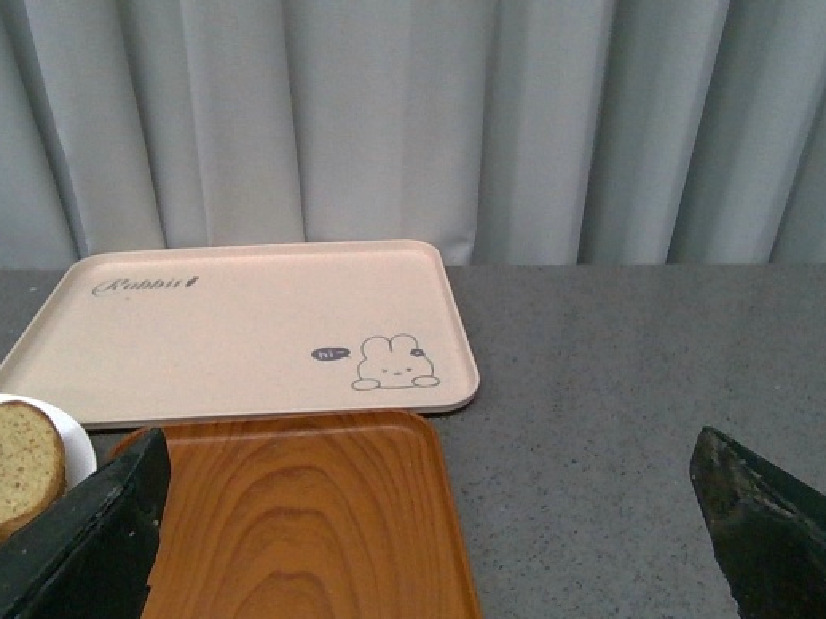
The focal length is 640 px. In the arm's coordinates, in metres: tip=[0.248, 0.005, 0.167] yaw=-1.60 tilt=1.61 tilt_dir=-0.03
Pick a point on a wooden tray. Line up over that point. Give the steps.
Wooden tray: pixel (313, 557)
Where the gripper would land: below the image
Gap right in the image ≈ -0.045 m
Gap up in the image ≈ 0.174 m
Image right, in the arm's axes = (cos(yaw), sin(yaw)) = (cos(-1.60), sin(-1.60)) = (-0.029, -1.000)
Image up, in the arm's axes = (-sin(yaw), cos(yaw)) = (1.000, -0.029)
Move = gap right × image right + gap up × image up = -0.045 × (-0.029, -1.000) + 0.174 × (1.000, -0.029) = (0.175, 0.040) m
New position = tip + move = (0.248, 0.005) + (0.175, 0.040) = (0.423, 0.045) m
Length of the move = √(0.175² + 0.040²) = 0.180 m
Lined up to begin with (within 0.02 m)? 0.180 ≥ 0.02, so no
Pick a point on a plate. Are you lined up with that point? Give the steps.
Plate: pixel (80, 457)
Where the gripper would land: below the image
Gap right in the image ≈ -0.192 m
Gap up in the image ≈ 0.224 m
Image right, in the arm's axes = (cos(yaw), sin(yaw)) = (cos(-1.60), sin(-1.60)) = (-0.029, -1.000)
Image up, in the arm's axes = (-sin(yaw), cos(yaw)) = (1.000, -0.029)
Move = gap right × image right + gap up × image up = -0.192 × (-0.029, -1.000) + 0.224 × (1.000, -0.029) = (0.230, 0.186) m
New position = tip + move = (0.248, 0.005) + (0.230, 0.186) = (0.478, 0.191) m
Length of the move = √(0.230² + 0.186²) = 0.296 m
Lined up (within 0.02 m)? 0.296 ≥ 0.02, so no
